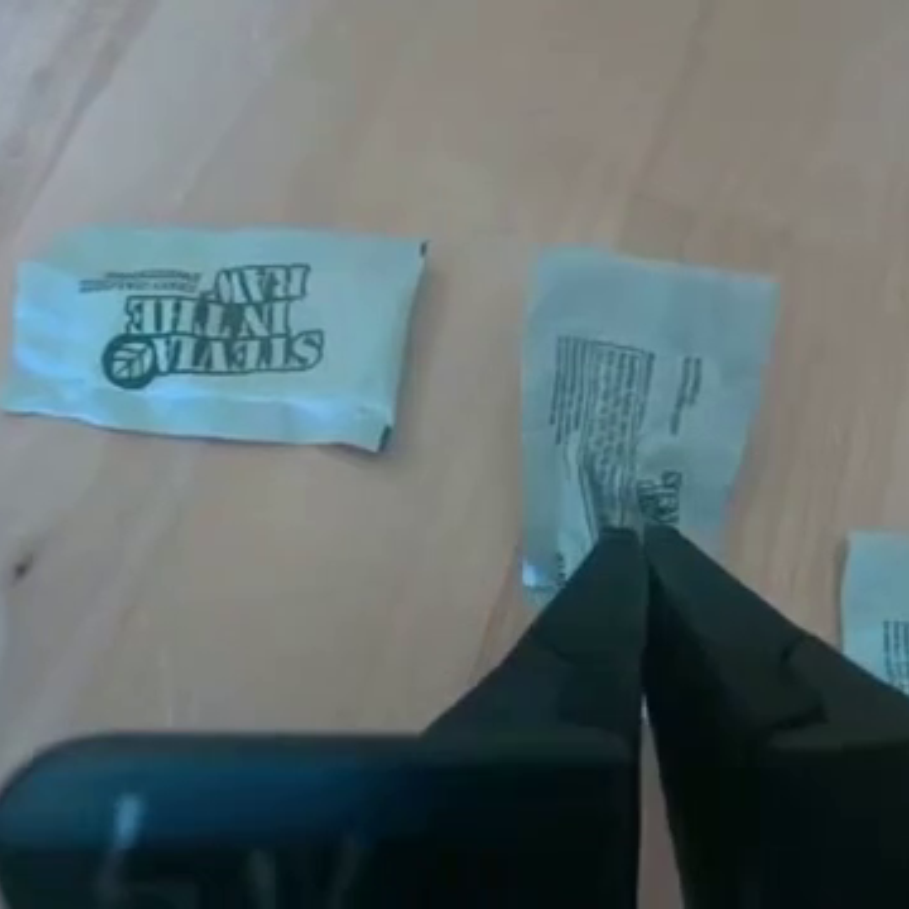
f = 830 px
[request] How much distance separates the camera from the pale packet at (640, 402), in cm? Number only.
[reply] 11.5
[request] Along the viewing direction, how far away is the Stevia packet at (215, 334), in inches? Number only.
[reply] 4.9
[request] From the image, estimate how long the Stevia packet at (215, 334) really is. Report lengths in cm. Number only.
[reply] 6.1
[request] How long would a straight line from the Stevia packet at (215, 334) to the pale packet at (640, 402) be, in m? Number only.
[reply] 0.065
